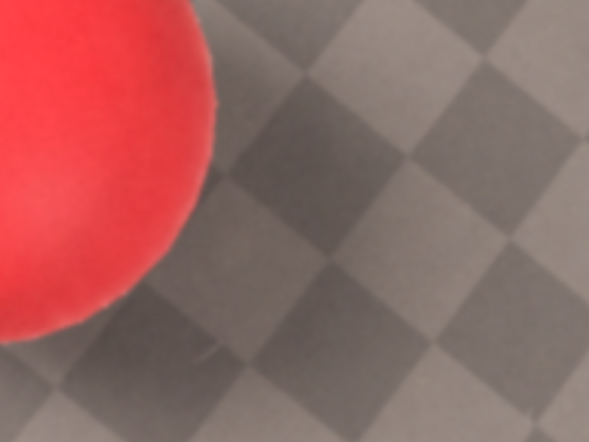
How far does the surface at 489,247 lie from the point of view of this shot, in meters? Roughly 0.265 m
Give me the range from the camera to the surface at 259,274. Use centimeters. Roughly 25.6 cm
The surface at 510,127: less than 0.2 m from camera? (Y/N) N
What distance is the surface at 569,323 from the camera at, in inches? Roughly 10.5 in
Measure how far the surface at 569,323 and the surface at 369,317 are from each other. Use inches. Roughly 1.5 in
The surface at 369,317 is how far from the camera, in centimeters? Roughly 25.9 cm
